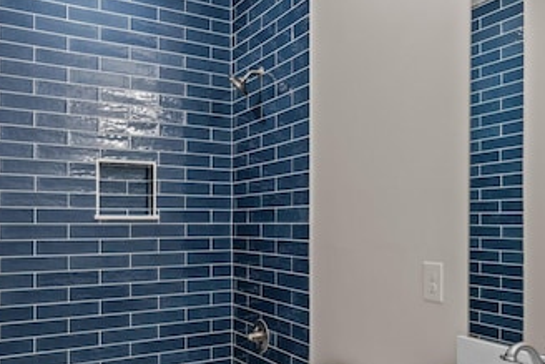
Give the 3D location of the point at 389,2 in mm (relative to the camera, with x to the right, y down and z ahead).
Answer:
(412, -625, 1903)

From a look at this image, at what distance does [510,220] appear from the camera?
143cm

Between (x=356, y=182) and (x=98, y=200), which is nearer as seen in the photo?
(x=356, y=182)

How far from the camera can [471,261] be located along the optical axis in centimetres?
153

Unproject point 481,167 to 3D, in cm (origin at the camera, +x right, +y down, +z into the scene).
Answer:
(60, -4, 151)

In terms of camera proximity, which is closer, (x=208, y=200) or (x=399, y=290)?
(x=399, y=290)

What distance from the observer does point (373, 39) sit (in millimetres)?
1970

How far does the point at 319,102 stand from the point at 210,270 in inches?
44.4

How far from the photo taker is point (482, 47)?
5.05 ft

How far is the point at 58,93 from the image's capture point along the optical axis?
8.21 ft

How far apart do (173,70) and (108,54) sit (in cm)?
34

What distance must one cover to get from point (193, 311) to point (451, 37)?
1851 millimetres

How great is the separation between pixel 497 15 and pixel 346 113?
0.70 m

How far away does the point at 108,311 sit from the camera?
2.53 meters

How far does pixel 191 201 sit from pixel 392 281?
4.35ft

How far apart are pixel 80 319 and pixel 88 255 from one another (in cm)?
31

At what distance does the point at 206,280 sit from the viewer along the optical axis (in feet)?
9.17

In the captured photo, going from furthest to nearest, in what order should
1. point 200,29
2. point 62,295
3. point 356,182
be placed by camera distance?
1. point 200,29
2. point 62,295
3. point 356,182

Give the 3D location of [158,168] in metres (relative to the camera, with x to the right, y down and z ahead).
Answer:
(-0.59, -0.06, 2.71)

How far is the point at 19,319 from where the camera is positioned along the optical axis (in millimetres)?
2344

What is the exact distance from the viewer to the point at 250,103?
2.77 meters

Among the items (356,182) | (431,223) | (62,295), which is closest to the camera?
(431,223)
